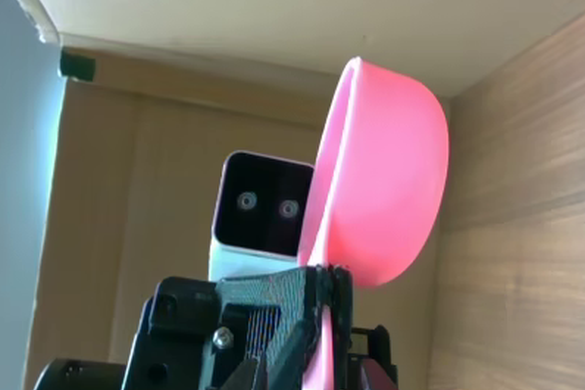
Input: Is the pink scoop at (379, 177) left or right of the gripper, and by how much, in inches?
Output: Best guess: 0.7 in to the right.
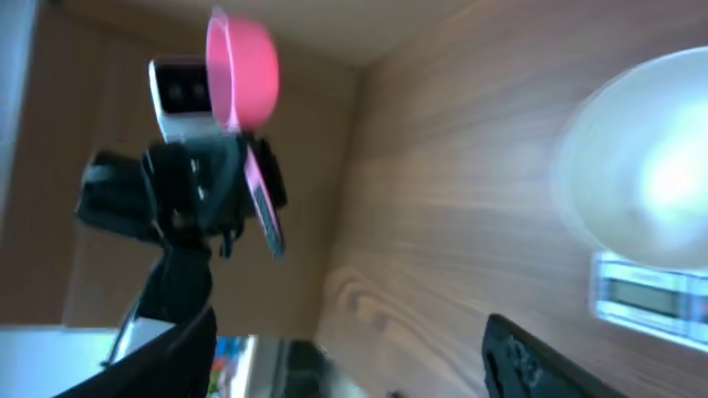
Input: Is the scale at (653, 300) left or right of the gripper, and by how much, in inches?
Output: Best guess: 11.0 in to the right.
